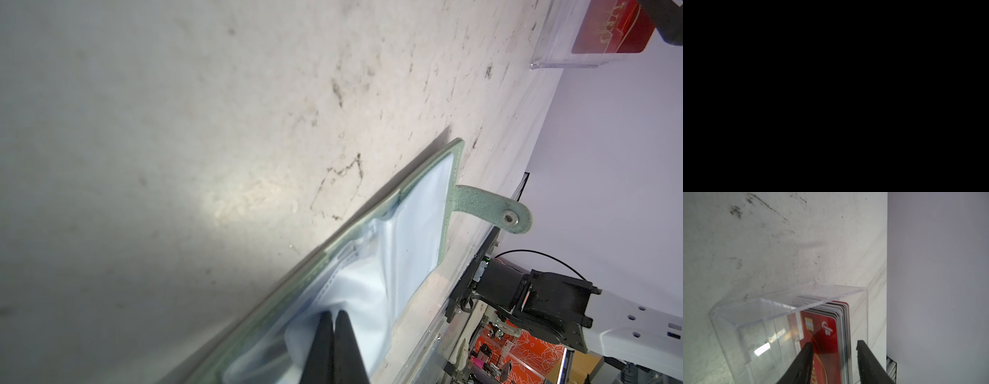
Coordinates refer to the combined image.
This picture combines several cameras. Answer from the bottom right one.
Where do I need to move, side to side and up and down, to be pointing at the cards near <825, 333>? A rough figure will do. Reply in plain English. The move is 8 millimeters left and 12 millimeters up.
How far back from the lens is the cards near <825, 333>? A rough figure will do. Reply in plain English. Estimated at 93 millimeters.
